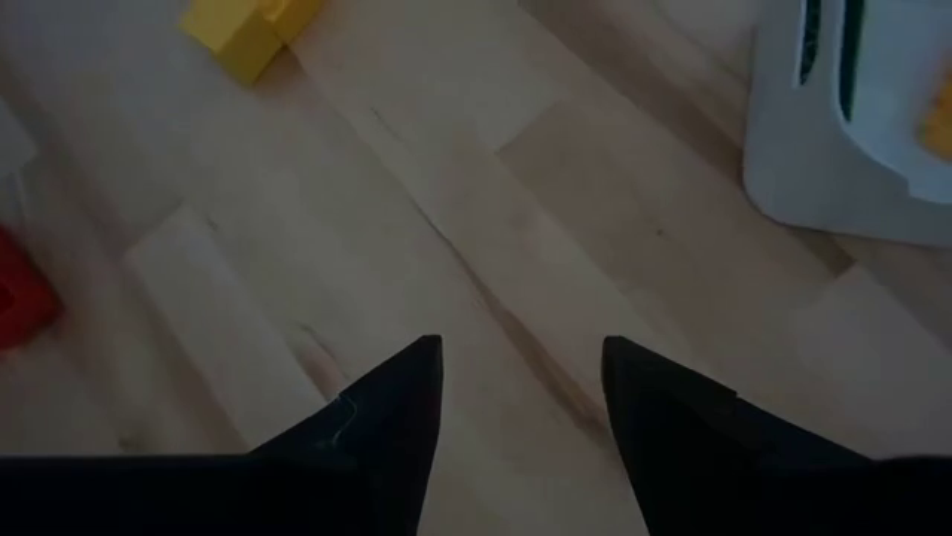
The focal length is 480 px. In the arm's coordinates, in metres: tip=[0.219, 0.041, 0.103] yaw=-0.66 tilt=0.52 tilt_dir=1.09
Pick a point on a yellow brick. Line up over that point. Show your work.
Yellow brick: pixel (226, 23)
Where the gripper would land: (528, 349)
Error right in the picture: about -0.143 m
Error up in the picture: about 0.155 m
Picture right, in the arm's axes = (cos(yaw), sin(yaw)) = (cos(-0.66), sin(-0.66)) = (0.790, -0.613)
Picture up, in the arm's axes = (-sin(yaw), cos(yaw)) = (0.613, 0.790)
Move = error right * picture right + error up * picture up = -0.143 * (0.790, -0.613) + 0.155 * (0.613, 0.790) = (-0.018, 0.210) m
Goal = tip + move = (0.219, 0.041) + (-0.018, 0.210) = (0.201, 0.251) m
Distance to move = sqrt((-0.018)^2 + 0.210^2) = 0.211 m
Lined up to begin with (within 0.02 m)? 0.211 >= 0.02, so no
